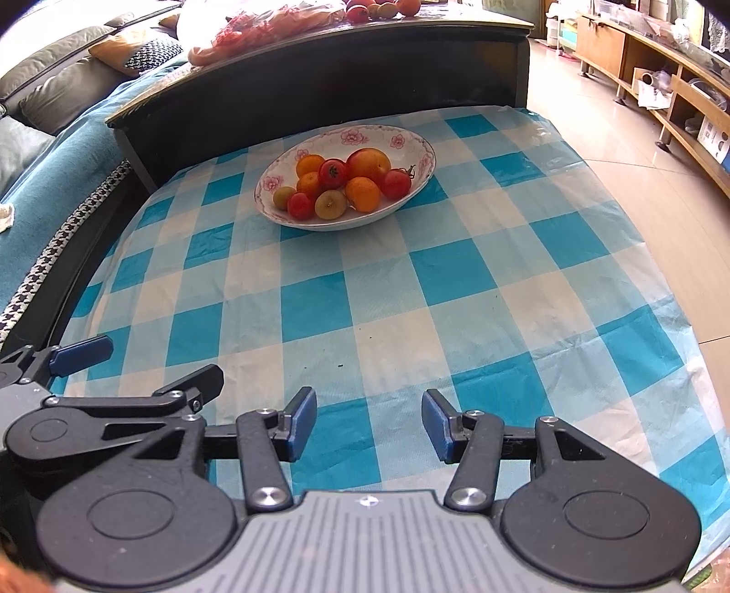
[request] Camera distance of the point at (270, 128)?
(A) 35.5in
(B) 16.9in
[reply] (B)
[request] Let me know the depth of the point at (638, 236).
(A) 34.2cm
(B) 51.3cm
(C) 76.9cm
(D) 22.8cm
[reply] (D)
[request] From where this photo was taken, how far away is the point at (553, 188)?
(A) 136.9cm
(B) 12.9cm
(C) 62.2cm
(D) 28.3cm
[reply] (D)
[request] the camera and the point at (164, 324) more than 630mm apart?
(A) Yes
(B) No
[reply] (B)
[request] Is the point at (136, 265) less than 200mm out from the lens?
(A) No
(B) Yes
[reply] (A)
